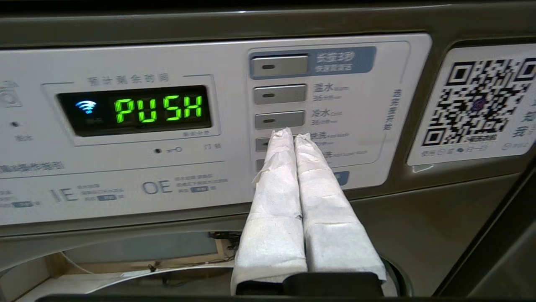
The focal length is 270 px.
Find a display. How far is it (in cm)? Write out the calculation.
Position in the image: (170, 108)
Opposite edges: (66, 115), (208, 107)
Size in the image = √((208 − 66)² + (115 − 107)²) = 142 px
True size ≈ 6.8 cm
Distance from the camera = focal length × true size / size in the image = 270 × 6.8 / 142 = 12.9 cm
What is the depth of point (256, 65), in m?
0.128
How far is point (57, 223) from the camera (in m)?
0.178
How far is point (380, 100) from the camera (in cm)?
15.5
